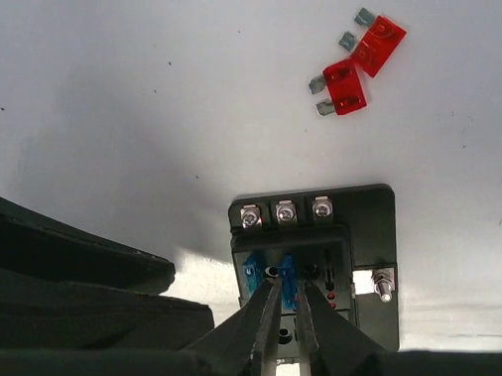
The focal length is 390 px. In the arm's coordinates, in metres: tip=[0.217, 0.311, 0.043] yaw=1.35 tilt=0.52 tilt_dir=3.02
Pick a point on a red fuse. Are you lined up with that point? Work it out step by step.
Red fuse: pixel (339, 76)
Going straight down, the gripper lands at: (282, 277)
Gap right in the image: about 0.021 m
Gap up in the image: about 0.075 m
Image right, in the arm's axes = (cos(yaw), sin(yaw)) = (cos(1.35), sin(1.35)) = (0.219, 0.976)
Image up, in the arm's axes = (-sin(yaw), cos(yaw)) = (-0.976, 0.219)
Move = gap right * image right + gap up * image up = 0.021 * (0.219, 0.976) + 0.075 * (-0.976, 0.219) = (-0.069, 0.037) m
Target = tip + move = (0.217, 0.311) + (-0.069, 0.037) = (0.148, 0.348) m
Distance to move = sqrt((-0.069)^2 + 0.037^2) = 0.078 m
Lined up (within 0.02 m)? 0.078 >= 0.02, so no
